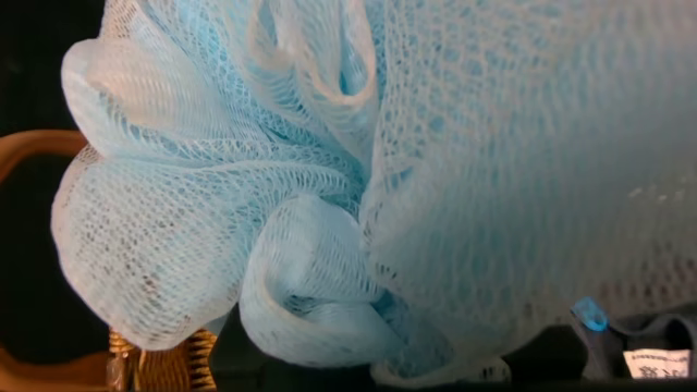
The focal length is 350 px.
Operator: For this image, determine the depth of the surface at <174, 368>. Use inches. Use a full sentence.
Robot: The range from the camera to the surface at <174, 368> is 7.5 in.
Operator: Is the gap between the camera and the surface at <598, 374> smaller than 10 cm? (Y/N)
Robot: N
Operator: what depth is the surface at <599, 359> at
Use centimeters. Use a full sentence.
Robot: The surface at <599, 359> sits 20.1 cm from the camera.
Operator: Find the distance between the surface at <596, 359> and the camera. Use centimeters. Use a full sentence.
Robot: The camera sees the surface at <596, 359> at a depth of 20.2 cm.
